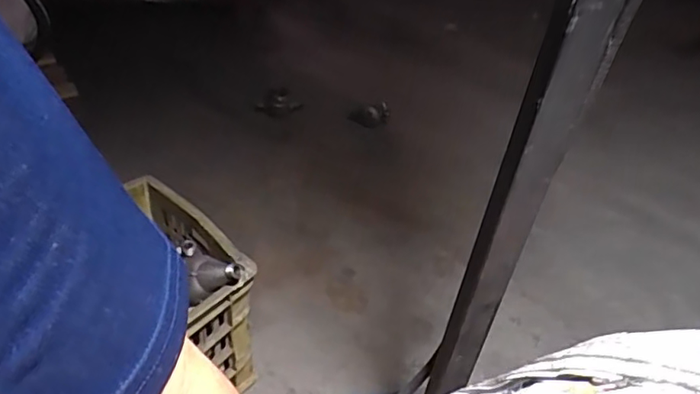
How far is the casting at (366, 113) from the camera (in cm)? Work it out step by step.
Endpoints: (348, 119), (389, 111)
Physical size ≈ 12.5 cm
Apparent size = √((389 − 348)² + (119 − 111)²) = 42 px
Focal length ≈ 570 px
Distance from the camera = focal length × physical size / apparent size = 570 × 12.5 / 42 = 169.6 cm
